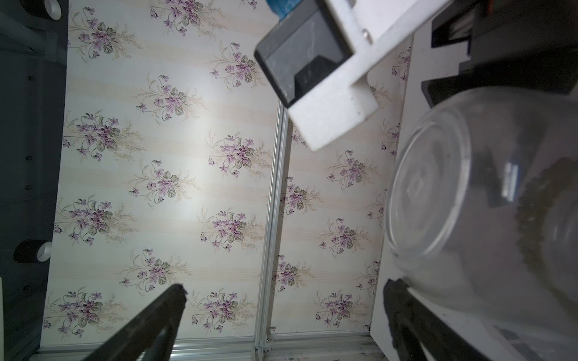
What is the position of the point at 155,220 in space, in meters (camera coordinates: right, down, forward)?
(-0.363, 0.112, 0.568)

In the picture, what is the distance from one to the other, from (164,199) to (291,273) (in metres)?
0.434

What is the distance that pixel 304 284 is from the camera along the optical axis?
2.186 feet

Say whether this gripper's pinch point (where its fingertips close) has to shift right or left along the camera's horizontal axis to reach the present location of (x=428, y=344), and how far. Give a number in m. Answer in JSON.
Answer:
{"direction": "right", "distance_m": 0.048}

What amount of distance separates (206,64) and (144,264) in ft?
1.821

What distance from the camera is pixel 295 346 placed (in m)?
0.636

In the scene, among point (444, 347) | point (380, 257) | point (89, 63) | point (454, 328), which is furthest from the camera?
point (380, 257)

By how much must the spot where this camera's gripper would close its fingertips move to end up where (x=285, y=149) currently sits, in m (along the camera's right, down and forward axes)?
(0.001, -0.132, 0.533)

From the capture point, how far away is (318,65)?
7.0 cm

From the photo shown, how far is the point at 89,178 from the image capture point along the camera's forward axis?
0.532 metres

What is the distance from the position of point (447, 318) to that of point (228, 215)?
58.3 centimetres

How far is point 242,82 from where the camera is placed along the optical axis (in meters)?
0.591

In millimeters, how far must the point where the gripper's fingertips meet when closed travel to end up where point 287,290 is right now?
631

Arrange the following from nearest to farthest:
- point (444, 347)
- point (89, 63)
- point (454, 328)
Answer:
point (444, 347) < point (454, 328) < point (89, 63)

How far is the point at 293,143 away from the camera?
63.0 centimetres

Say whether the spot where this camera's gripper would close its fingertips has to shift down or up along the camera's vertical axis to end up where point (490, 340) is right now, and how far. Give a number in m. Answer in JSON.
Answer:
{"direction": "down", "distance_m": 0.229}

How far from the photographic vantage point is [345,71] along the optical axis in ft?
0.223

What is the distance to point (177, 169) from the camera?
573 mm

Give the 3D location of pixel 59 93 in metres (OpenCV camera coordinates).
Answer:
(-0.563, -0.198, 0.504)

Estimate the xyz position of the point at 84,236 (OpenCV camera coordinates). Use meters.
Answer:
(-0.529, 0.143, 0.533)

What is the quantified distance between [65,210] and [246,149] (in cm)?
48.6

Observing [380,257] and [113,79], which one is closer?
[113,79]

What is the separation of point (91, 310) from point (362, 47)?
0.811 meters

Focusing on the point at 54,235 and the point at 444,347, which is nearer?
the point at 444,347

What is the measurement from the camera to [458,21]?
0.322ft

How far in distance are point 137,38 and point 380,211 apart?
0.860m
